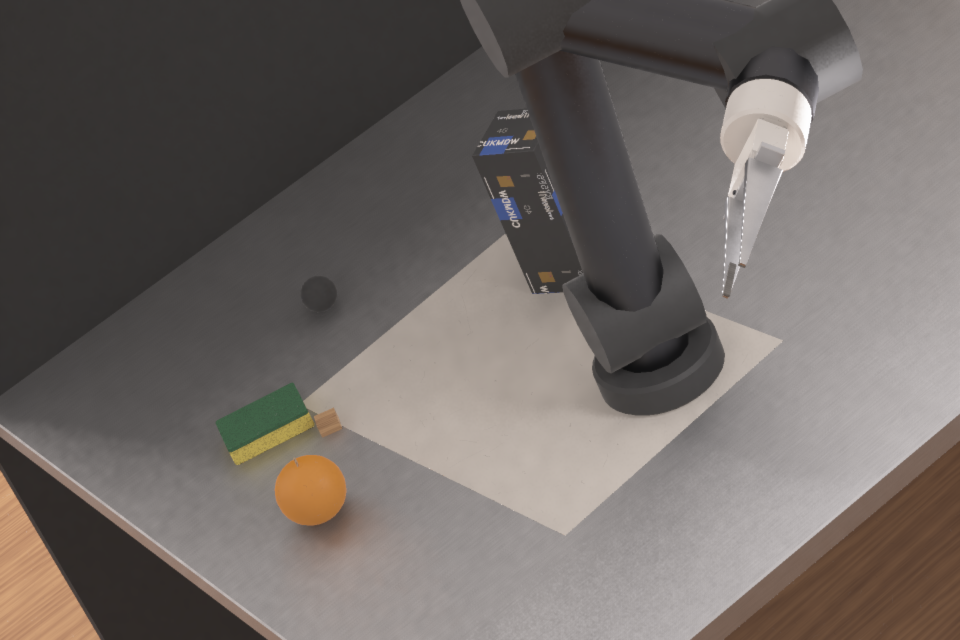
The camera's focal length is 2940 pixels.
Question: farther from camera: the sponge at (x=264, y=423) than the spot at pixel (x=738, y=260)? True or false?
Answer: true

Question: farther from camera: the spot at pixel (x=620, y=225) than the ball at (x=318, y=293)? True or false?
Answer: false

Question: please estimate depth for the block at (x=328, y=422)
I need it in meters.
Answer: Close to 2.99 metres.

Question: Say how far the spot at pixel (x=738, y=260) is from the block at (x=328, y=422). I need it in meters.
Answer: Looks like 0.76 metres.

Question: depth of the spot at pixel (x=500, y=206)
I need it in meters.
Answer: Roughly 3.00 metres from the viewpoint.

